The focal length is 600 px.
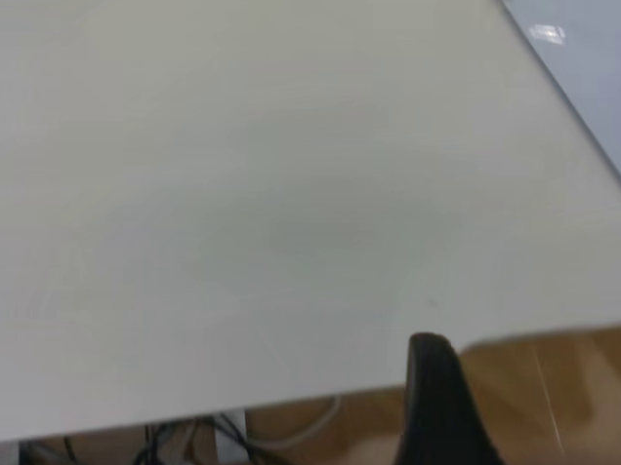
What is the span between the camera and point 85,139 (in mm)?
529

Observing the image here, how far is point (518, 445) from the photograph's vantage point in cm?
127.9

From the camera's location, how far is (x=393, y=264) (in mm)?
483

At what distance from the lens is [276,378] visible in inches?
4.05

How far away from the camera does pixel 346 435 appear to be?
126.0cm

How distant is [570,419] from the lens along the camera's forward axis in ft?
4.243

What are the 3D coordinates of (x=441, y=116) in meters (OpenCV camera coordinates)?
(0.115, -0.102, 0.525)

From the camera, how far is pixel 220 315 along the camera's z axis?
1.554ft

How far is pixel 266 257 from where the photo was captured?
488 millimetres

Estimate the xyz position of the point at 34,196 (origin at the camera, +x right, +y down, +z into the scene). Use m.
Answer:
(-0.233, -0.030, 0.513)

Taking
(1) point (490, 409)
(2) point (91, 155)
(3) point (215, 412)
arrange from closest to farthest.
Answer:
(3) point (215, 412) < (2) point (91, 155) < (1) point (490, 409)

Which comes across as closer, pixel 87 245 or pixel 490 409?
pixel 87 245

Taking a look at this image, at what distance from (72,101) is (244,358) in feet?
0.918

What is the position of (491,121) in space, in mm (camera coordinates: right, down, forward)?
(157, -97, 522)

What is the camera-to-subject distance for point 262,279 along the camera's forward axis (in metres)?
0.482

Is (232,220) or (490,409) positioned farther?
(490,409)

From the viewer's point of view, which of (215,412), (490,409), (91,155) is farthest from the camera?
(490,409)

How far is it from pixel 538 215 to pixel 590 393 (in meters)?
0.992

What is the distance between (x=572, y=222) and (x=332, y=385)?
235 mm

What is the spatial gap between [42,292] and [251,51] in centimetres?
27.7

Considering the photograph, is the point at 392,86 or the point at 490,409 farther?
the point at 490,409

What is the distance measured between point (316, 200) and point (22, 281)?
0.246 metres

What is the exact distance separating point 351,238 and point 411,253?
50 millimetres
